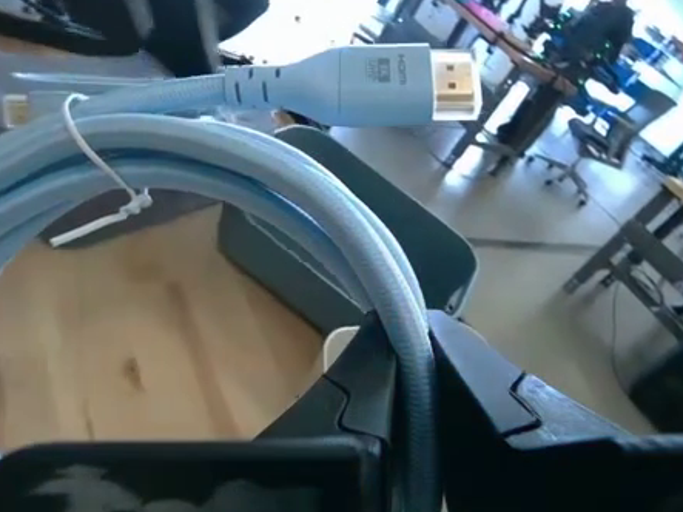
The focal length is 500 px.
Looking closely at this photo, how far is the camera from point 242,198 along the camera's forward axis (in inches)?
3.70

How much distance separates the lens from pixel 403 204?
462 millimetres

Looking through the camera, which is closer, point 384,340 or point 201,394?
point 384,340

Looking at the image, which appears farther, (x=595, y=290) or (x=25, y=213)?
(x=595, y=290)

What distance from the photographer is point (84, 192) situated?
0.310 ft

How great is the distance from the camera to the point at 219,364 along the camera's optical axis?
12.86 inches

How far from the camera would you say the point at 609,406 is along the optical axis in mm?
2322

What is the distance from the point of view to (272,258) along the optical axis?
1.220 ft

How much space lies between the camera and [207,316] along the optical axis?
0.349 m

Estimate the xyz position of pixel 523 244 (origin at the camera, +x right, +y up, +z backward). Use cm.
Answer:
(120.5, 7.7, -324.9)

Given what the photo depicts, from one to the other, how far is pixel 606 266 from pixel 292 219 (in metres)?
3.276

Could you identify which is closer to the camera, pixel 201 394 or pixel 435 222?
pixel 201 394

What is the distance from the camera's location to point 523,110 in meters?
3.680

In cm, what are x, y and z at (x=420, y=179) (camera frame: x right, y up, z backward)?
(50.3, 48.6, -316.8)

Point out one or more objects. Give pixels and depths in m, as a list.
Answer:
- flat metal plug [410, 84]: 0.100 m

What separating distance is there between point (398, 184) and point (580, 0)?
196.5 cm

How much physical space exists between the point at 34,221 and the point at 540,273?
10.537ft

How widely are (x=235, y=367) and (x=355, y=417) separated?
0.281m
